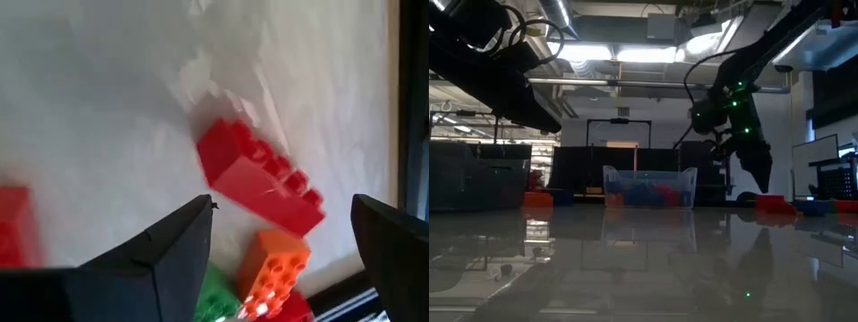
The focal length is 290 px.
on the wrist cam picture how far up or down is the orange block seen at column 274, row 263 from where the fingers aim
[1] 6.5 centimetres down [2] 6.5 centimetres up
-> [1]
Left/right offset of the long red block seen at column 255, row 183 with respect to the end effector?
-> 0.8 centimetres left
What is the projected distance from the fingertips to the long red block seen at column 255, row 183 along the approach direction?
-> 1.1 centimetres
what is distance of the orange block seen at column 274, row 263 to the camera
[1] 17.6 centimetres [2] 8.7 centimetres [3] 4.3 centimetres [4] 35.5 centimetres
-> [1]
